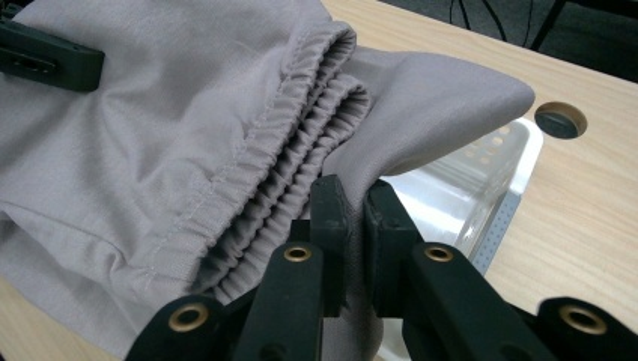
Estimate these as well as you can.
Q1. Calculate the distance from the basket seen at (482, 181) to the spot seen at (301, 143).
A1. About 249 millimetres.

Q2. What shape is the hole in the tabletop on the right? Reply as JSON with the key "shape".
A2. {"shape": "round"}

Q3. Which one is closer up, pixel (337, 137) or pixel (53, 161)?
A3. Pixel (337, 137).

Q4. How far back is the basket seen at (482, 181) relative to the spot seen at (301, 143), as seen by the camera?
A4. About 180 millimetres.

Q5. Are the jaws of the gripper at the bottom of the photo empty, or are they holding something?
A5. holding something

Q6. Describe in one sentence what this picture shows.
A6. A black gripper pinches a grey garment with gathered edges over a light wooden table, with a clear plastic container partly hidden behind it and another black gripper part at the upper left.

